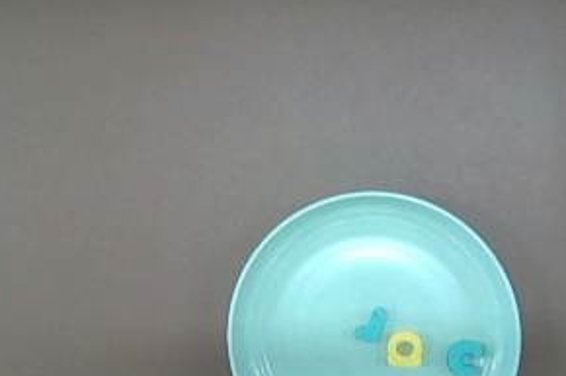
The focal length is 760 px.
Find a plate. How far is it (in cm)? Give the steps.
Pixel: (373, 318)
Edges: (229, 338), (520, 338)
Span in pixels = 520 − 229 = 291 px
Physical span ≈ 19.6 cm
Depth = focal length × physical span ÷ span in pixels = 760 × 19.6 ÷ 291 = 51.2 cm
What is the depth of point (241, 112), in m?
0.548
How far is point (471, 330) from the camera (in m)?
0.519
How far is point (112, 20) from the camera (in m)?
0.560
